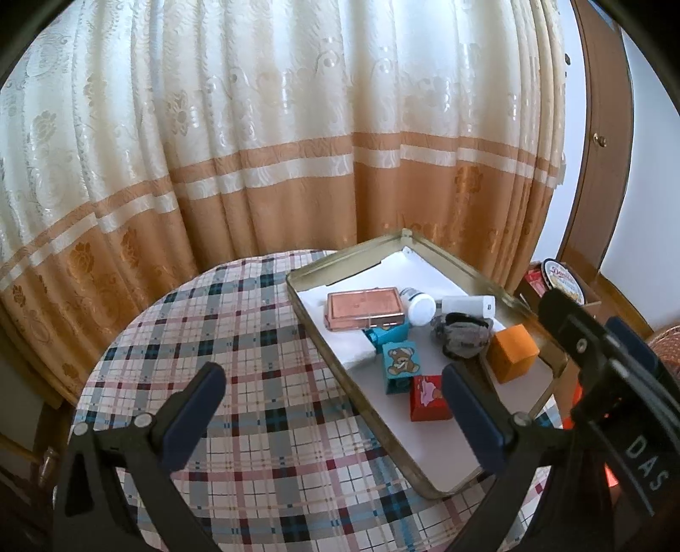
Comparing the spot at <379, 344> with the spot at <421, 158>, the nearer to the camera is the spot at <379, 344>.
Between the spot at <260, 337> and the spot at <247, 460>, the lens is nearest to the spot at <247, 460>.
From the viewpoint of this photo, the spot at <387, 268> is 14.5 inches away.
Between the spot at <213, 186> and the spot at <317, 248>, the greater distance from the camera belongs to the spot at <317, 248>.
Straight-line distance, the spot at <213, 186> to the spot at <379, 344>: 14.4 inches.
The distance separating the spot at <247, 460> and the spot at <317, 248> is roughly 14.8 inches.
A straight line from the spot at <421, 158> to the spot at <260, 337> would be 18.6 inches long.
